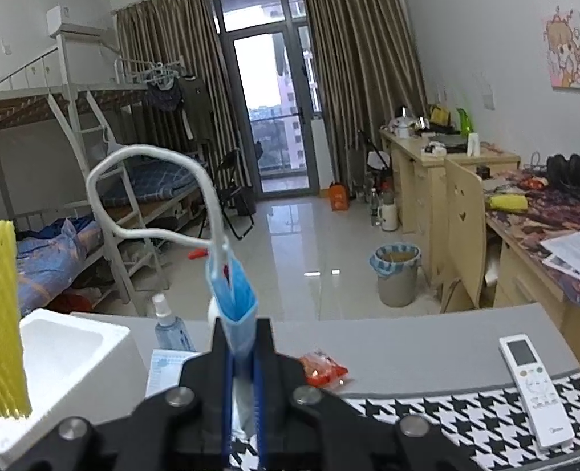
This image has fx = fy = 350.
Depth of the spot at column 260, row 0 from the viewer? 337.2 cm
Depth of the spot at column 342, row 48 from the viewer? 328.4 cm
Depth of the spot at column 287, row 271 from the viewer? 240.2 cm
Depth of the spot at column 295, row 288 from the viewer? 216.5 cm
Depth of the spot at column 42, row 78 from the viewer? 239.6 cm
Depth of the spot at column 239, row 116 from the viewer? 383.9 cm
